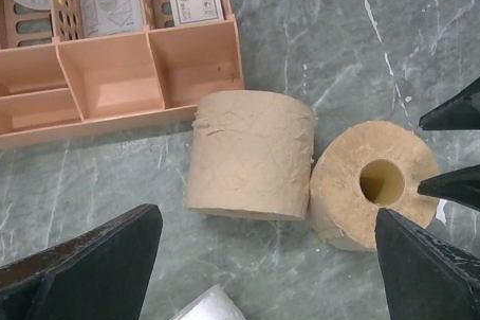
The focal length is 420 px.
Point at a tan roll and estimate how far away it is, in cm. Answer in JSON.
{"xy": [253, 136], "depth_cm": 35.7}
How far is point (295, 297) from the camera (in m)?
0.438
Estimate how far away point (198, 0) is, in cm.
44.5
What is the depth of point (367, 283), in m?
0.449
